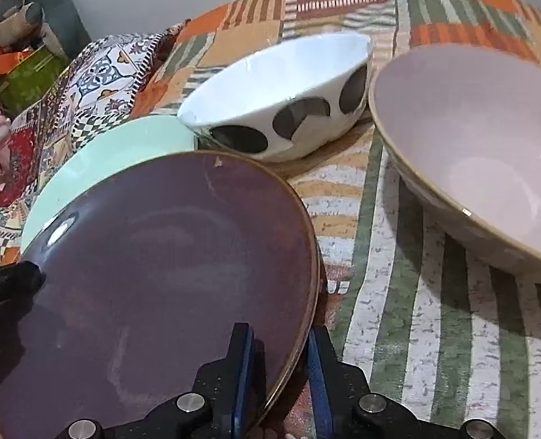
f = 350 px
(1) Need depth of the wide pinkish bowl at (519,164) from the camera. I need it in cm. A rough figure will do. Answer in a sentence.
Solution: The wide pinkish bowl at (519,164) sits 17 cm from the camera.
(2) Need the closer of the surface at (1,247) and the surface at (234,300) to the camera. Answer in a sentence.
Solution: The nearer to the camera, of the surface at (1,247) and the surface at (234,300), is the surface at (234,300).
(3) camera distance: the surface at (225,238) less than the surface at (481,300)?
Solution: Nope
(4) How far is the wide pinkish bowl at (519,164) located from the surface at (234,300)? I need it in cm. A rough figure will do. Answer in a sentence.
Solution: From the wide pinkish bowl at (519,164) to the surface at (234,300) it is 18 cm.
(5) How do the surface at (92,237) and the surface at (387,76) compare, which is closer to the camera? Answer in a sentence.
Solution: Looking at the surface at (92,237) and the surface at (387,76), the camera sits closer to the surface at (387,76).
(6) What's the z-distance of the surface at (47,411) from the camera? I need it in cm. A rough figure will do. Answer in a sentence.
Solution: As far as I can tell, the surface at (47,411) is 13 cm from the camera.
